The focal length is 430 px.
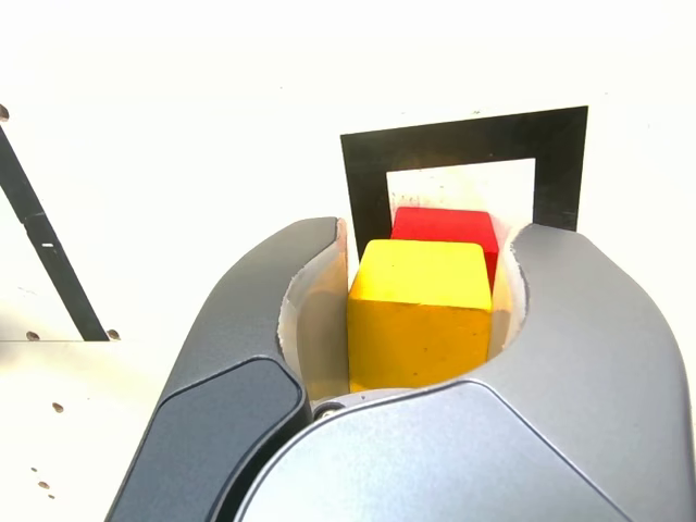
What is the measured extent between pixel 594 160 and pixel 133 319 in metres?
0.256

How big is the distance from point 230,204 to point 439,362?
0.136 m

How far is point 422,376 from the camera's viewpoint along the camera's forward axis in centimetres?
11.7

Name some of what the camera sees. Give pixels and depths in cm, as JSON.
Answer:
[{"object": "red cube", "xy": [444, 231], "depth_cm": 16.9}, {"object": "yellow cube", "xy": [419, 313], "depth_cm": 11.1}]

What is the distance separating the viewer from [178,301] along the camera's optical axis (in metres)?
0.243

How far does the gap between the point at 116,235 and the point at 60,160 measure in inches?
1.79

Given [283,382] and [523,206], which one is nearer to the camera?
[283,382]

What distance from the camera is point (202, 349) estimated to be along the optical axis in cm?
7.8

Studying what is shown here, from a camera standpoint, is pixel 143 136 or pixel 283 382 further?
pixel 143 136

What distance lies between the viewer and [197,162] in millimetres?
201

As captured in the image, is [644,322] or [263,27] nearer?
[644,322]

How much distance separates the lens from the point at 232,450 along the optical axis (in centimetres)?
6.1

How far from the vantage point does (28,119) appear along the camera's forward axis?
207mm

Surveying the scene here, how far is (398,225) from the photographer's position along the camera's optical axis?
0.580 feet

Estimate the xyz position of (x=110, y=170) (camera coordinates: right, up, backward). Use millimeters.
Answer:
(-118, 46, -212)

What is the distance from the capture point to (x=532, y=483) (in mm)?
50

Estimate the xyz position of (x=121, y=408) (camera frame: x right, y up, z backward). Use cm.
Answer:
(-16.0, -10.5, -30.1)

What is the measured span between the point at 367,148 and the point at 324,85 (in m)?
0.031
